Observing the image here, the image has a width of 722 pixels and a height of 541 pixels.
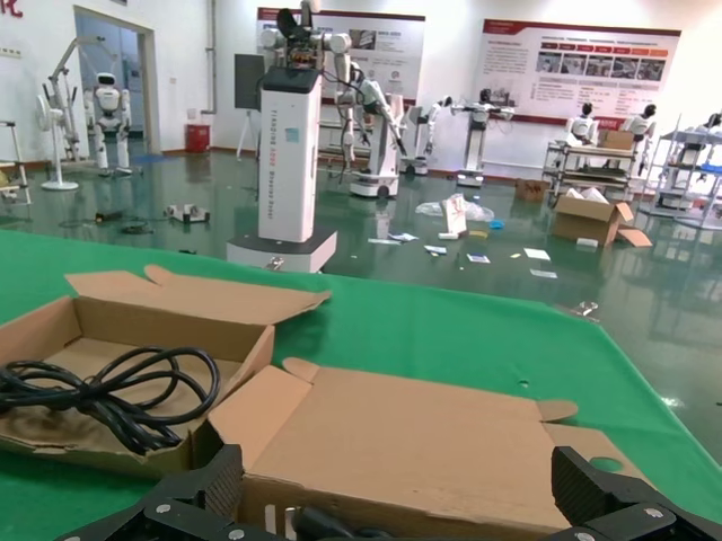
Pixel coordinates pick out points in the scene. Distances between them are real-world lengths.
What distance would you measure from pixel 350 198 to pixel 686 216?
4.153 metres

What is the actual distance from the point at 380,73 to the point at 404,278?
4458mm

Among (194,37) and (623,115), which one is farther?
(194,37)

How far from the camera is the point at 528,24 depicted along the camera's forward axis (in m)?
5.882

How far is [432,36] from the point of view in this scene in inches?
242.48

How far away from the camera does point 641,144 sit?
5656 mm

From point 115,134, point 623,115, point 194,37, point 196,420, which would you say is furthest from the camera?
point 194,37

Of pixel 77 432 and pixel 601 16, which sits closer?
pixel 77 432

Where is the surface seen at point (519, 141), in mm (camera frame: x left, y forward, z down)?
(-2232, 6298, -1887)

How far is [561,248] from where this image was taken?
4094 millimetres

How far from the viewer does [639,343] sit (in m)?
2.437

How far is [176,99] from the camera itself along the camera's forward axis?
637.5 centimetres

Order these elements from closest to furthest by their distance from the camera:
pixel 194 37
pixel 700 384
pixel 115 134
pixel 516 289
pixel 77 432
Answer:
pixel 77 432 → pixel 700 384 → pixel 516 289 → pixel 115 134 → pixel 194 37

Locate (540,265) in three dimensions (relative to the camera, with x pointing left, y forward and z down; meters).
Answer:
(-1.434, 3.563, -0.063)

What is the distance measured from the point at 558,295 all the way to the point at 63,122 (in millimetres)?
5401

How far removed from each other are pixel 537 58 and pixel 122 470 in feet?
22.715

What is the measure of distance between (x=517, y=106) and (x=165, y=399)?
21.988 feet

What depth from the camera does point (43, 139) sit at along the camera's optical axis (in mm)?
4883

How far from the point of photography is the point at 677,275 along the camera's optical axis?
3643 millimetres

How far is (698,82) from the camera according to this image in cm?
564.3

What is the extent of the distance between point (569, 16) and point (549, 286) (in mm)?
4591

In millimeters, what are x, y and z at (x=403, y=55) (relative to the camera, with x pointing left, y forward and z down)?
(-568, 6269, -3103)

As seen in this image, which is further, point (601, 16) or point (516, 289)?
point (601, 16)
